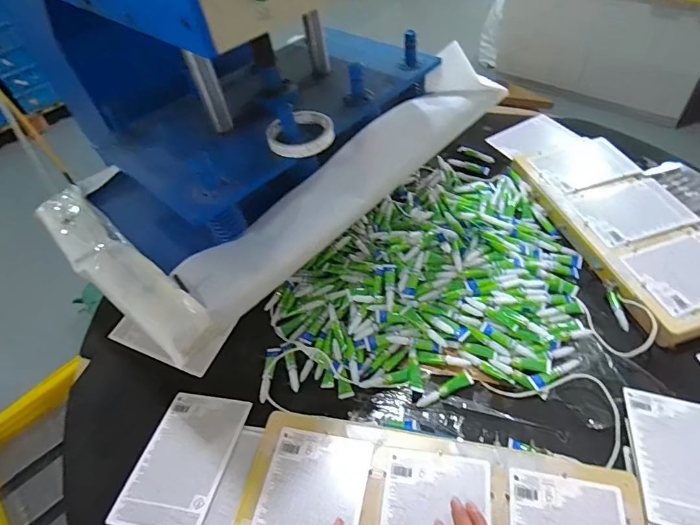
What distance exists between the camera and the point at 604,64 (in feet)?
6.959

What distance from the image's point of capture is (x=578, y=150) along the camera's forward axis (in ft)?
2.664

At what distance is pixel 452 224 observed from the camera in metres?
0.713

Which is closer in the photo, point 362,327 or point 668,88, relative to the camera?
point 362,327

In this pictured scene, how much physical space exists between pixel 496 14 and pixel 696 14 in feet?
3.340

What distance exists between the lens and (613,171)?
0.754 meters

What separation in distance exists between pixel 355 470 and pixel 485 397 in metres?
0.197

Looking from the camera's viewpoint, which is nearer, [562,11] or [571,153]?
[571,153]

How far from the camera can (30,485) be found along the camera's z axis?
2.556 ft

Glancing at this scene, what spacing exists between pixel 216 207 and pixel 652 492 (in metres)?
0.588

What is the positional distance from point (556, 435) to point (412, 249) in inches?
12.74

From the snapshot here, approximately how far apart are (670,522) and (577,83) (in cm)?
242.3

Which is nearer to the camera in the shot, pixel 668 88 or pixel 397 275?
pixel 397 275

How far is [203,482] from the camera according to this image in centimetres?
52.0

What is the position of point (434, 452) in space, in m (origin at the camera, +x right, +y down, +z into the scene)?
(0.099, 0.222, 0.489)

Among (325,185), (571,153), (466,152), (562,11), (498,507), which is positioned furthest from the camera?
(562,11)

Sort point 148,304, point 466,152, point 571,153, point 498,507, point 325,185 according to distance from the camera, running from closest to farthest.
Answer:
point 498,507
point 148,304
point 325,185
point 571,153
point 466,152

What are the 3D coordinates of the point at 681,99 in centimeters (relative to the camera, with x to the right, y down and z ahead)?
(160.8, -79.1, 197.8)

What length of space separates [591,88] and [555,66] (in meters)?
0.230

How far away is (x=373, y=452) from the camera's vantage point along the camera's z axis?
0.495 meters

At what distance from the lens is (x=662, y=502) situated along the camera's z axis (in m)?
0.432

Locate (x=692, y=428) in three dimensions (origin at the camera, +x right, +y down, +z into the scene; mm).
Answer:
(416, 202, 495)

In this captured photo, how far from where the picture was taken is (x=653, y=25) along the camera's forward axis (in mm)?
1879
